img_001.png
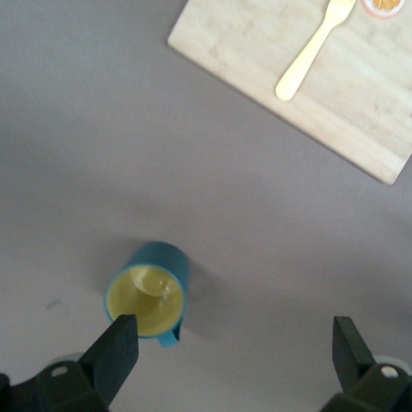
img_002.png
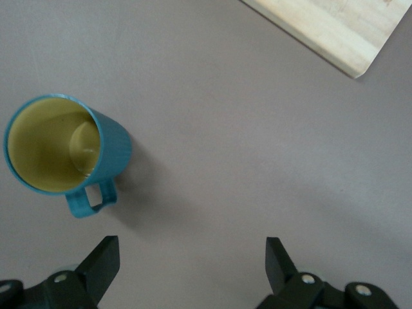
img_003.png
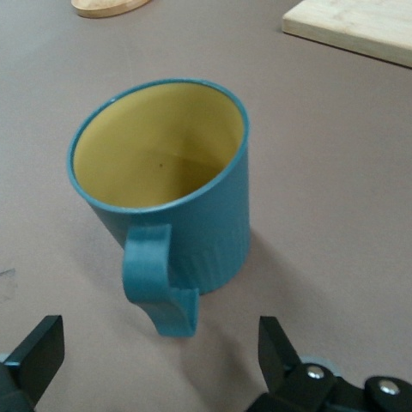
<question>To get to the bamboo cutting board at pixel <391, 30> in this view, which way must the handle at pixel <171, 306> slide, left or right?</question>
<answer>right</answer>
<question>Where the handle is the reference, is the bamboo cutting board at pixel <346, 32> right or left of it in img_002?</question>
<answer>right</answer>
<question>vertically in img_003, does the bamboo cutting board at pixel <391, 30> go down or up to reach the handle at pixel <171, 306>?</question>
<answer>down</answer>
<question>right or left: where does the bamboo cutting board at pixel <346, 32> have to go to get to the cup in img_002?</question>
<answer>left</answer>
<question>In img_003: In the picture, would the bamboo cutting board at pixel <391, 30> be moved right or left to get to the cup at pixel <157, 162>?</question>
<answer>left</answer>
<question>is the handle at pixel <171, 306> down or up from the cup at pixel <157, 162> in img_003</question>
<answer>down</answer>
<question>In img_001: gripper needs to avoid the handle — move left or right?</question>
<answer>left</answer>
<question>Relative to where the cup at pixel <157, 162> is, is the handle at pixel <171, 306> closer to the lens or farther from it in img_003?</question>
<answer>closer</answer>
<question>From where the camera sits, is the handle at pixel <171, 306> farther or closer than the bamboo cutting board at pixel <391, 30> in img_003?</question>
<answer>closer</answer>
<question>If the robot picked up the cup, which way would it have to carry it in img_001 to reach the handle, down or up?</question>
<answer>up</answer>
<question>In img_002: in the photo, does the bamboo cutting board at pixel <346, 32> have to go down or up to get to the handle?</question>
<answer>down</answer>
